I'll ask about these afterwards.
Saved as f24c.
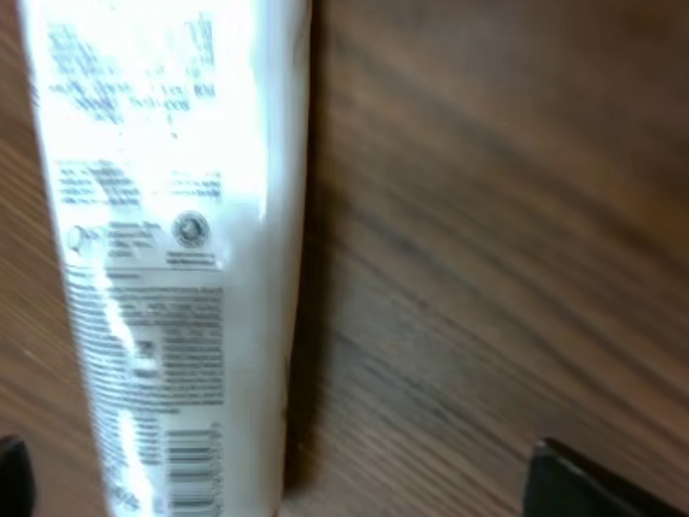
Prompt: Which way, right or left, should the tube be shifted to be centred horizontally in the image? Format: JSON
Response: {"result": "right"}

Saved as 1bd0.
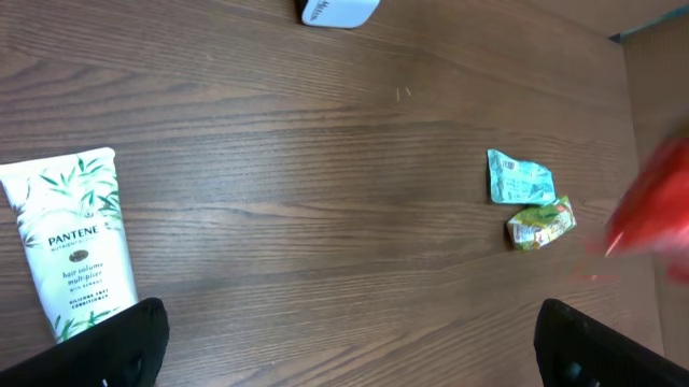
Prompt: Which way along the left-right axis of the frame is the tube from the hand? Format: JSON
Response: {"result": "left"}

